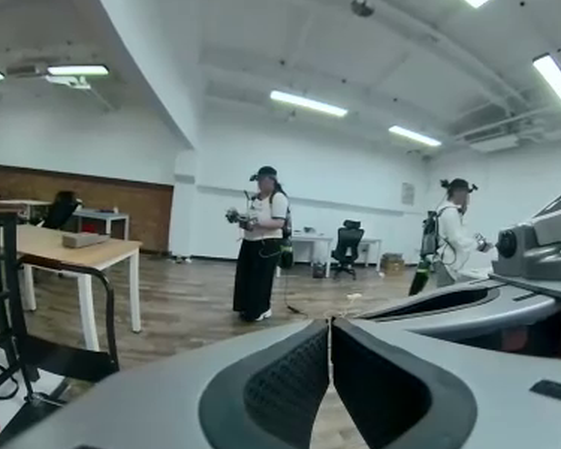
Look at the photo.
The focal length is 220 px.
camera-to-point at (524, 120) distance (feet) = 7.2
camera-to-point at (412, 255) distance (feet) = 17.6
camera-to-point at (449, 42) distance (feet) = 5.7
camera-to-point at (388, 54) distance (feet) = 7.9
camera-to-point at (437, 186) distance (feet) = 15.8
